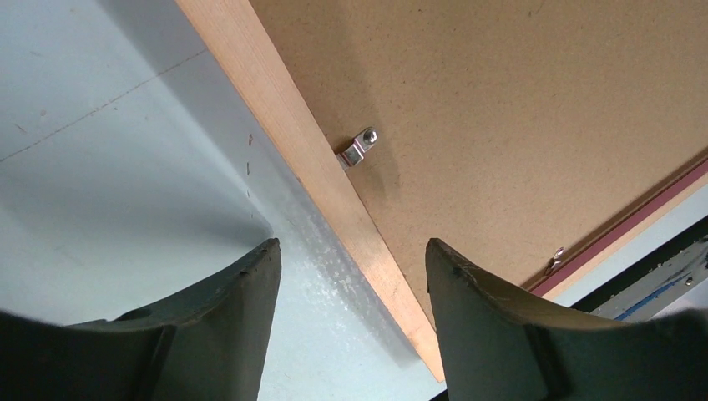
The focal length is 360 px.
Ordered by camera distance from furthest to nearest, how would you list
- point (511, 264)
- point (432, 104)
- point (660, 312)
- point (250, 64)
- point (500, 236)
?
point (660, 312) → point (511, 264) → point (500, 236) → point (432, 104) → point (250, 64)

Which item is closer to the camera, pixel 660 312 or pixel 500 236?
pixel 500 236

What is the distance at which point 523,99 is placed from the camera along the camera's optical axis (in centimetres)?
16.0

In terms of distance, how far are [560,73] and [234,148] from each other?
0.477ft

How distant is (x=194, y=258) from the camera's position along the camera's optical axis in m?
0.14

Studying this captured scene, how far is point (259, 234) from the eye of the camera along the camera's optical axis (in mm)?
147

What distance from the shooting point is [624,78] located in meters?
0.19

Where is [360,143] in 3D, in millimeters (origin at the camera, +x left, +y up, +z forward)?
(-1, 22, 138)

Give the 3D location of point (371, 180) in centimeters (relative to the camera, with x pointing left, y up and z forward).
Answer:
(-0.6, 0.9, 15.0)

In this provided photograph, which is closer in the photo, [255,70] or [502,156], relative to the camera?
[255,70]

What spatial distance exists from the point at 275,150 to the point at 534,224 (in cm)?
16.8

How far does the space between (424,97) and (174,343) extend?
4.59 inches

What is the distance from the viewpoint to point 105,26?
9.3 cm

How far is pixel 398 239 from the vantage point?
0.573 feet

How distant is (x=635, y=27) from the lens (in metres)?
0.17

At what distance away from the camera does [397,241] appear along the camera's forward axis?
0.18 metres
